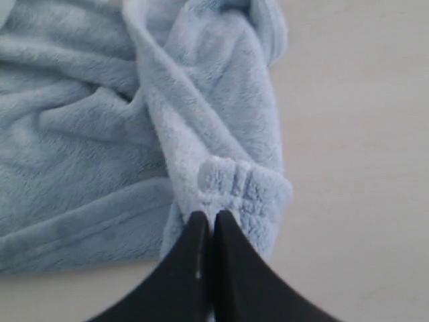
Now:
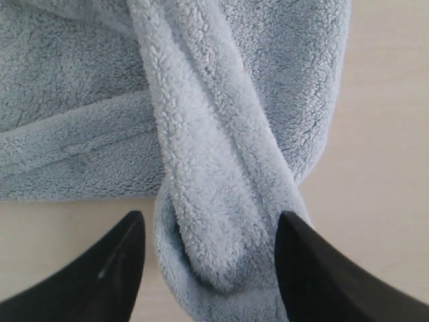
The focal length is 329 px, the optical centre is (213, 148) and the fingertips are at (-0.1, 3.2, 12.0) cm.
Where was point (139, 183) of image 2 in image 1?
[155, 244]
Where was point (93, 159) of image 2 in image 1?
[120, 229]
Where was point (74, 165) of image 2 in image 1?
[106, 235]
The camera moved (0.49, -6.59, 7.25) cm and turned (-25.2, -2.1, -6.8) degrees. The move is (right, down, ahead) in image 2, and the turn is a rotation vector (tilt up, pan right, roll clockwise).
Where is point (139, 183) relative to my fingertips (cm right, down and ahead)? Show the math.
Match in image 1: (155, 244)
Lens distortion: small
With the camera's turn undone = (155, 244) rotated by (25.2, 2.1, 6.8) degrees = (167, 90)
Parallax in y = 90 − 183 = -93 px
Pixels from centre = 90 − 148 = -58 px
Depth = (focal length × move down − pixels from centre × move ahead) / parallax = (329 × (-6.59) − (-58) × 7.25) / (-93) = (-2168.11 − (-420.5)) / (-93) = -1747.61 / (-93) = 18.8 cm
Right of the camera = (x − centre x) × depth / focal length = (139 − 213) × 18.8 / 329 = -4.2 cm
Down from the camera = (y − centre y) × depth / focal length = (183 − 148) × 18.8 / 329 = 2.0 cm
From the fingertips = (right, down, depth) − fingertips = (-4.2, 2.0, 18.8) − (-0.1, 3.2, 12.0) = (-4.1, -1.2, 6.8) cm
Would the fingertips close on that exact spot? no
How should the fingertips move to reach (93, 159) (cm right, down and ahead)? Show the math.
Match in image 1: (120, 229)
Lens distortion: small
With the camera's turn undone = (120, 229) rotated by (25.2, 2.1, 6.8) degrees = (133, 71)
Parallax in y = 71 − 159 = -88 px
Pixels from centre = 71 − 148 = -77 px
Depth = (focal length × move down − pixels from centre × move ahead) / parallax = (329 × (-6.59) − (-77) × 7.25) / (-88) = (-2168.11 − (-558.25)) / (-88) = -1609.86 / (-88) = 18.3 cm
Right of the camera = (x − centre x) × depth / focal length = (93 − 213) × 18.3 / 329 = -6.7 cm
Down from the camera = (y − centre y) × depth / focal length = (159 − 148) × 18.3 / 329 = 0.6 cm
From the fingertips = (right, down, depth) − fingertips = (-6.7, 0.6, 18.3) − (-0.1, 3.2, 12.0) = (-6.6, -2.6, 6.3) cm
Would the fingertips close on that exact spot? no
